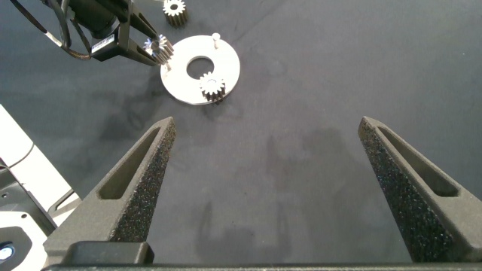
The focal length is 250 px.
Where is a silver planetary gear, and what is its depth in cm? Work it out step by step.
Pixel: (158, 47)
Edge pixels: (152, 56), (167, 40)
Apparent size = sqrt((167 - 152)**2 + (56 - 40)**2) = 22 px
True size ~ 3.4 cm
Distance from the camera = focal length * true size / apparent size = 250 * 3.4 / 22 = 38.6 cm
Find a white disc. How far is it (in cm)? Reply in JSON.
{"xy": [194, 48], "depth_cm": 43.6}
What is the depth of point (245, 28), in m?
0.463
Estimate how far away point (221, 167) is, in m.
0.377
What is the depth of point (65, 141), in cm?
39.5
